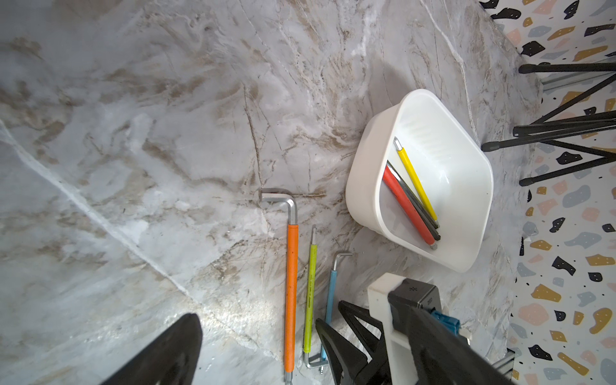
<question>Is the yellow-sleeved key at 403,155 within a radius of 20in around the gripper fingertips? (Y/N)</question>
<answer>Y</answer>
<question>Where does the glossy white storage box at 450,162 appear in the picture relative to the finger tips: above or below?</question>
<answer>above</answer>
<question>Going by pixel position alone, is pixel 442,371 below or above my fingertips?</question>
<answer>below</answer>
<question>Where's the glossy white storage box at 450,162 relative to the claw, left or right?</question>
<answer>right</answer>
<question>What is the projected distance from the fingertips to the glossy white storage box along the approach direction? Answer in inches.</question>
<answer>10.6</answer>
